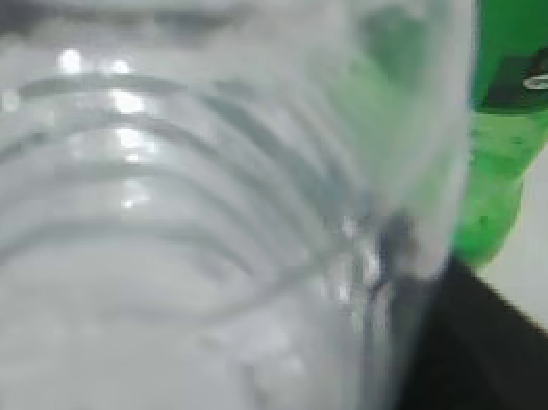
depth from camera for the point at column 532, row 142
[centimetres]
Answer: 26.0 centimetres
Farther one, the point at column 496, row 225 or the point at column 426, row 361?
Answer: the point at column 496, row 225
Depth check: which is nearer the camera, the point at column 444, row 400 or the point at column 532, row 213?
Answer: the point at column 444, row 400
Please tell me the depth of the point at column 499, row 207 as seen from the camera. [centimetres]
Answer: 28.7 centimetres
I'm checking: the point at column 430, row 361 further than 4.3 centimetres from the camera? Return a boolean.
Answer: true
